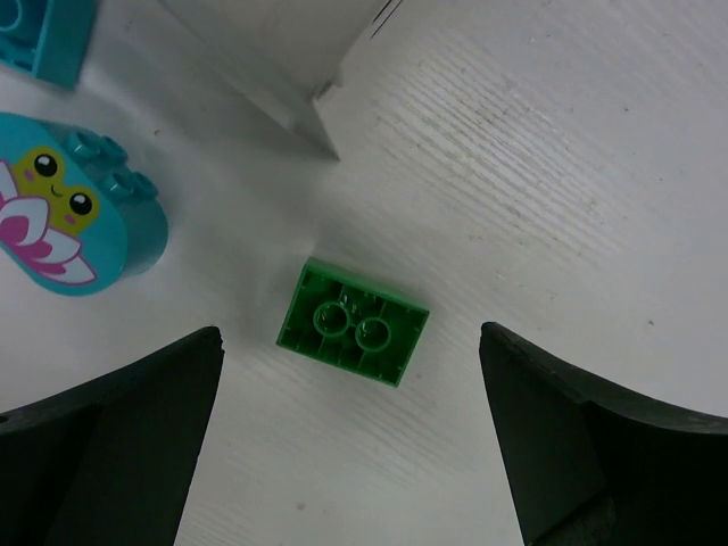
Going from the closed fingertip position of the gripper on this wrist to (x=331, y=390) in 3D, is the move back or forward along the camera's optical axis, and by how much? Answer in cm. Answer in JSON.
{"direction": "forward", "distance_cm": 4.1}

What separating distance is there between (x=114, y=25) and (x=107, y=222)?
7.4 centimetres

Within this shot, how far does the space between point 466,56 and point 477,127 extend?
1.01 inches

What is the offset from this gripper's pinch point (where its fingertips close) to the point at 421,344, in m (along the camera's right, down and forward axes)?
(0.028, 0.009, 0.037)

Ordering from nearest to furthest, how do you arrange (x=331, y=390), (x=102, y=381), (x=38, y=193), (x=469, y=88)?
(x=102, y=381) → (x=38, y=193) → (x=469, y=88) → (x=331, y=390)

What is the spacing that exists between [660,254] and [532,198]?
0.191 feet

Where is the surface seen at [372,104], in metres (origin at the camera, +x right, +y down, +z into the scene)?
(0.002, -0.063, 0.165)

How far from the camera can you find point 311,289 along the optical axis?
162 millimetres

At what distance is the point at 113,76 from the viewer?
16.2 centimetres

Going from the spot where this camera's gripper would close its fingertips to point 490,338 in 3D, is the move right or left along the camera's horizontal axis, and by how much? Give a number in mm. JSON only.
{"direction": "right", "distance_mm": 43}

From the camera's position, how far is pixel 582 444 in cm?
7.8

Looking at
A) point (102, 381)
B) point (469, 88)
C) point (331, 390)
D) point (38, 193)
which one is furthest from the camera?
point (331, 390)

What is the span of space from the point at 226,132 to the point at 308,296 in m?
0.068

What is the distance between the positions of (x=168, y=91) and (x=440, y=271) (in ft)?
0.402

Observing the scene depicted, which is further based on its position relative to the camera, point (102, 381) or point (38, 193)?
point (38, 193)

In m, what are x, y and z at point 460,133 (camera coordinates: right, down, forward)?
(0.035, -0.053, 0.168)

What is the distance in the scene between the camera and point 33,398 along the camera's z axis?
0.189 m

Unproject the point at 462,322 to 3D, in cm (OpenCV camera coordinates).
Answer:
(3.9, 1.9, 18.5)

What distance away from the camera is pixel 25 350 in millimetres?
184

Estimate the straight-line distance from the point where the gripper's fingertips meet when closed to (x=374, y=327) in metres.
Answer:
0.020

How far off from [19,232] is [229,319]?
0.075 meters

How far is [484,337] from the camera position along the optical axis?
146 mm

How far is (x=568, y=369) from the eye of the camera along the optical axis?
0.330 feet

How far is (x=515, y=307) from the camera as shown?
18.4 centimetres

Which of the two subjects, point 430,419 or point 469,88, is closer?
point 469,88

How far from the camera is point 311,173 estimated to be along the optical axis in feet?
0.560
